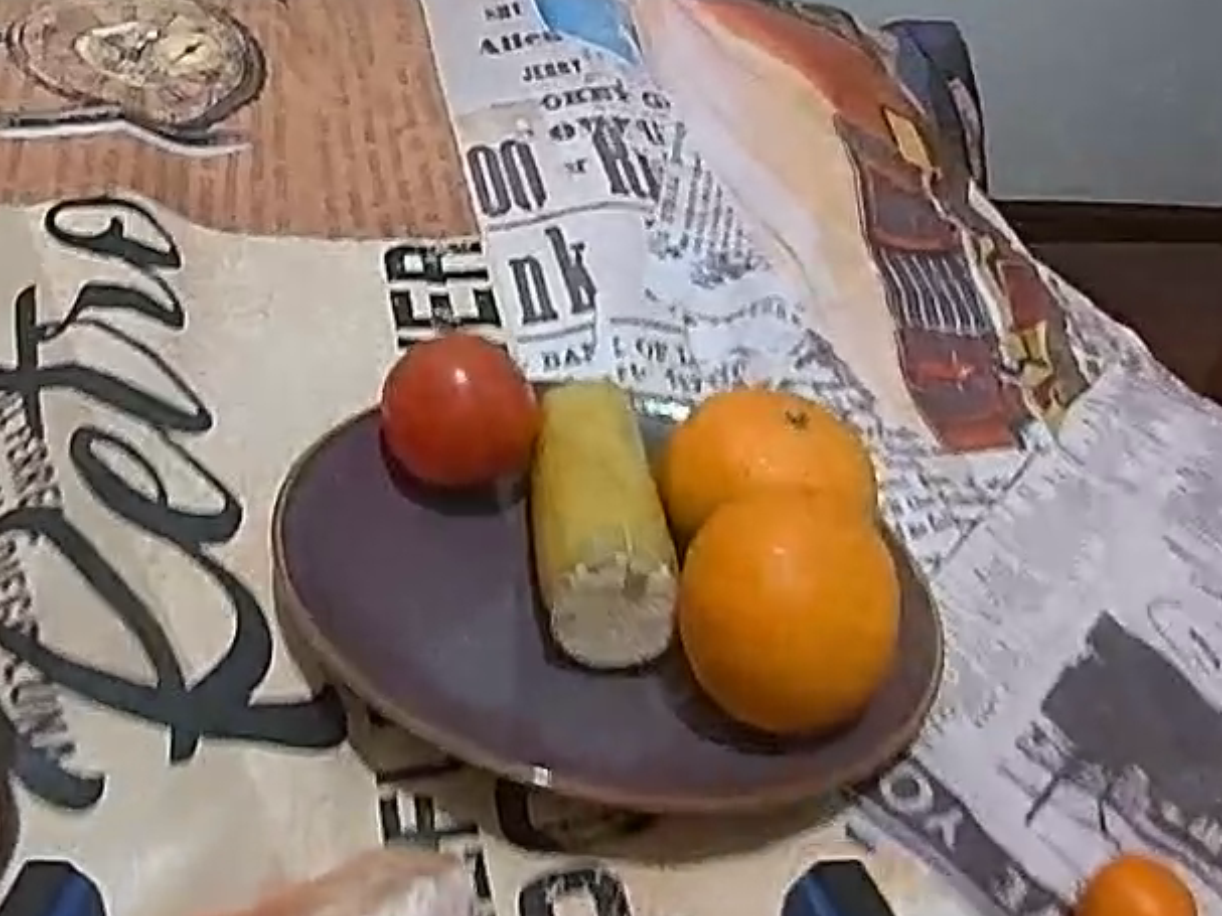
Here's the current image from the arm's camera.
**Question:** Is it false or true that the red tomato seen at (451, 405) lies on the side of the large orange seen at (788, 604) opposite the left?
Options: true | false
**Answer:** false

**Question:** Viewing this image upside down (turned, not mirrored), which side of the red tomato seen at (451, 405) is the large orange seen at (788, 604) on, left or right?
Options: right | left
**Answer:** left

**Question:** Seen through the front of a slide of this image, which side holds the dark plate seen at (407, 586), right or left?
Options: right | left
**Answer:** left

